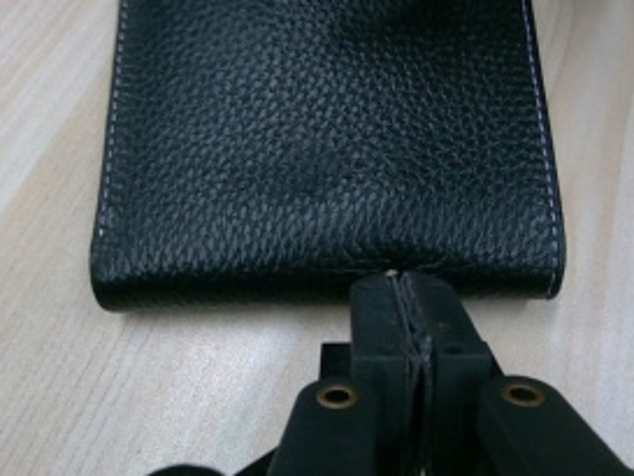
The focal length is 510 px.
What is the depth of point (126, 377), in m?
0.122
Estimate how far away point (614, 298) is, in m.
0.127
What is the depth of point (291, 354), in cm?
11.2
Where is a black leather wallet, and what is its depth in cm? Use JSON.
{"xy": [328, 145], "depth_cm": 11.9}
